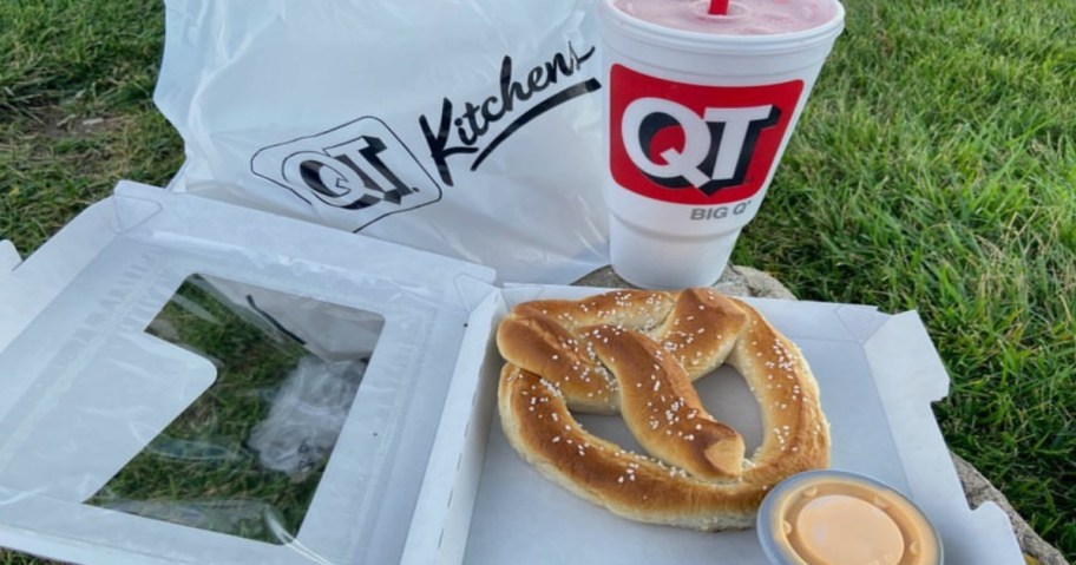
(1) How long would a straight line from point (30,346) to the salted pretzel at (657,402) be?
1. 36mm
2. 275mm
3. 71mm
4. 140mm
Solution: 2.
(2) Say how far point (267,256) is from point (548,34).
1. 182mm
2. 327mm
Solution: 1.
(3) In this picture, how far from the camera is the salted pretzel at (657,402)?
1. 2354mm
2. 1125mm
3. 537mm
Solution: 3.
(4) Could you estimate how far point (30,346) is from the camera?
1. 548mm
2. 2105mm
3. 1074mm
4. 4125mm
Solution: 1.
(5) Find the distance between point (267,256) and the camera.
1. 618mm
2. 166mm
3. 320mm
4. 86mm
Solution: 1.
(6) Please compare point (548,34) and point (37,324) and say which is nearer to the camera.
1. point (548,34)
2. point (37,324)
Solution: 2.
